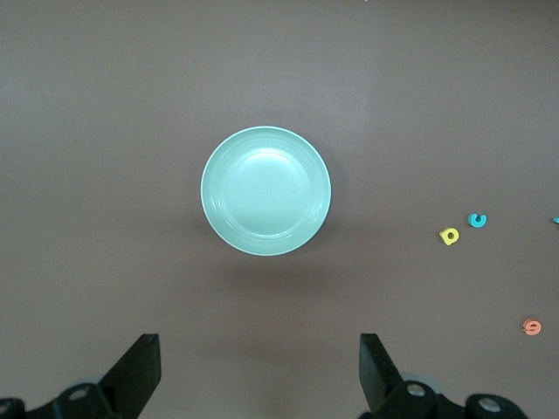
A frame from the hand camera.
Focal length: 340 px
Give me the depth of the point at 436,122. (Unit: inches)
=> Close to 20.3 in.
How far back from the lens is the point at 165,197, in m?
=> Depth: 0.543 m.
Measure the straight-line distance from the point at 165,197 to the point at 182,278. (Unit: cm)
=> The distance is about 13.8 cm.
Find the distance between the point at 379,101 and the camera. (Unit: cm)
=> Looks like 51.3 cm.
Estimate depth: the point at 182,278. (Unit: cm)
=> Depth: 56.5 cm.
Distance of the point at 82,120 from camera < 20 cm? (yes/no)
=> No.
